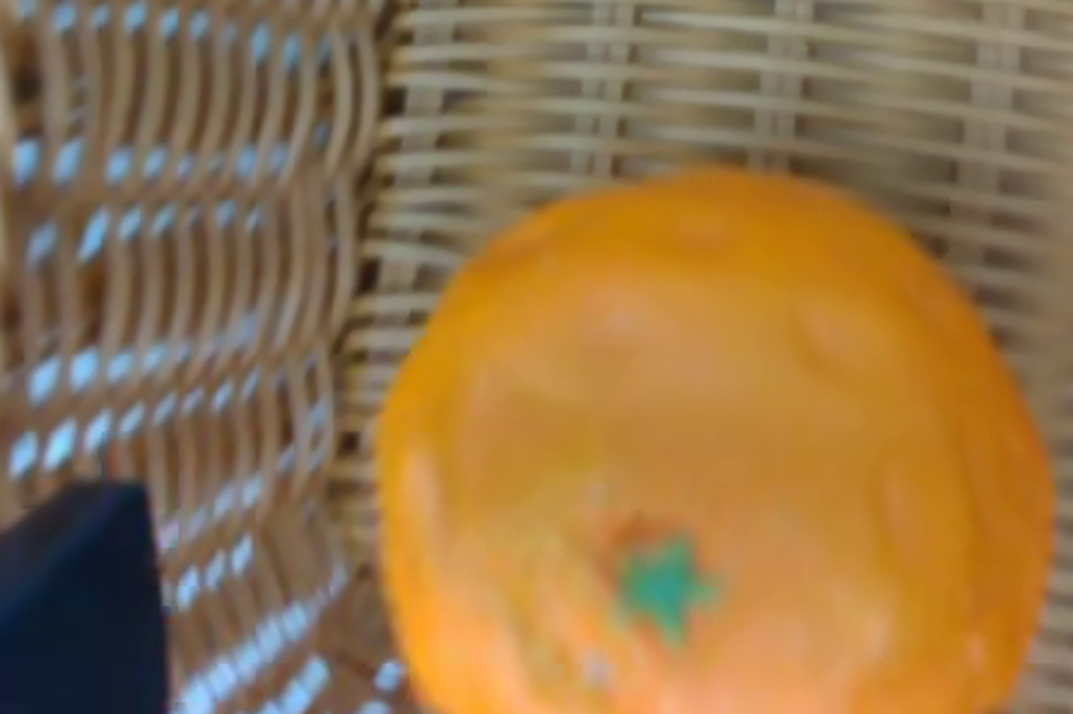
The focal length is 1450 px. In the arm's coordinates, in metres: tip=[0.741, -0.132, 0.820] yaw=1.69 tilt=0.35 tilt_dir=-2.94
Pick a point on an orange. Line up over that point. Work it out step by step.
Orange: at (714, 464)
Spot straight below the gripper: (693, 496)
Gap right in the picture ~ 0.001 m
Gap up in the picture ~ 0.003 m
Picture right, in the arm's axes = (cos(yaw), sin(yaw)) = (cos(1.69), sin(1.69)) = (-0.119, 0.993)
Picture up, in the arm's axes = (-sin(yaw), cos(yaw)) = (-0.993, -0.119)
Move = gap right * picture right + gap up * picture up = 0.001 * (-0.119, 0.993) + 0.003 * (-0.993, -0.119) = (-0.003, 0.001) m
Target = tip + move = (0.741, -0.132) + (-0.003, 0.001) = (0.738, -0.131) m
Distance to move = sqrt((-0.003)**2 + 0.001**2) = 0.003 m
Lined up before moving (within 0.02 m)? 0.003 < 0.02, so yes
